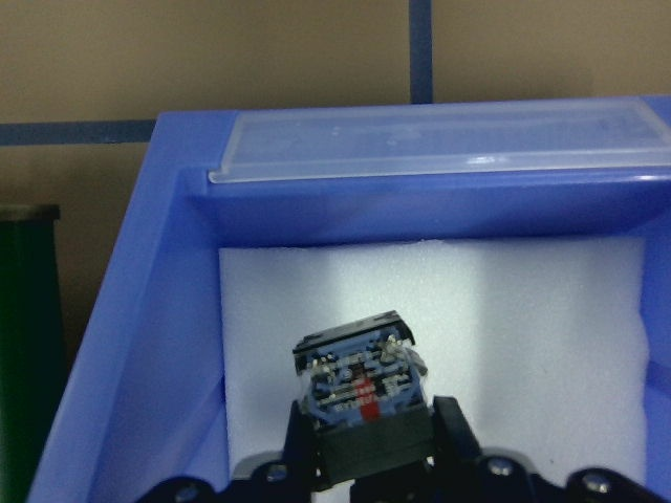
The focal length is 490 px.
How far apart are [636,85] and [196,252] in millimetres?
206

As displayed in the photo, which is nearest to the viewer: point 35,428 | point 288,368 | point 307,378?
point 307,378

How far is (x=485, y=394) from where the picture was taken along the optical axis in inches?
8.02

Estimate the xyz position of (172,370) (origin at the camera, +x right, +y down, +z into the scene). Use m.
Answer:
(-0.048, 0.035, 0.143)

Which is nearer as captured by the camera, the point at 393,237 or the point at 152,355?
the point at 152,355

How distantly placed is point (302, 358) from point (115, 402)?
5.4 cm

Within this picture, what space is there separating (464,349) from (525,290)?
0.035m

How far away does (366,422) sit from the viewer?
134 mm

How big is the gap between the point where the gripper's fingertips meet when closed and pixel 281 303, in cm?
6.3

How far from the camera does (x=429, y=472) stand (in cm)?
11.3

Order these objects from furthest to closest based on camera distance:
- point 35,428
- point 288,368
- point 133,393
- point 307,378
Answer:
1. point 288,368
2. point 35,428
3. point 307,378
4. point 133,393

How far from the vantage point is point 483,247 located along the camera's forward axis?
0.198 m

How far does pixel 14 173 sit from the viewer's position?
8.64 inches

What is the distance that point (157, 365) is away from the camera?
132 mm

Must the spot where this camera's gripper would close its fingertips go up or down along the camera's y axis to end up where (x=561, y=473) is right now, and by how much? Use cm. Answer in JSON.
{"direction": "down", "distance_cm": 3.6}

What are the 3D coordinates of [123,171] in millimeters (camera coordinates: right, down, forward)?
(-97, -36, 220)

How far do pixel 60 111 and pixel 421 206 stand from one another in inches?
6.58

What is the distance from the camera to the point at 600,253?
0.649 feet

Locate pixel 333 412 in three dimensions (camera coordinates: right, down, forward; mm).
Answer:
(-1, 44, 134)

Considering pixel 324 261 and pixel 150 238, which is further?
pixel 324 261

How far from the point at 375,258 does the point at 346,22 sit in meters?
0.107

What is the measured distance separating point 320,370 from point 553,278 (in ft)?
0.367

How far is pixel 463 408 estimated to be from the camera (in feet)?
0.669

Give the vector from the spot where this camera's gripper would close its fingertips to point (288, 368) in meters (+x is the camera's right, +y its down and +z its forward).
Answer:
(-0.032, -0.010, 0.040)

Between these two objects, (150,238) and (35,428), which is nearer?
(150,238)

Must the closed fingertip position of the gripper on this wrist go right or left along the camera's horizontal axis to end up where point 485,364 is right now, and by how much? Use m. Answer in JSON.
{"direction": "right", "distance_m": 0.050}

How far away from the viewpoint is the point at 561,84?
0.220 meters
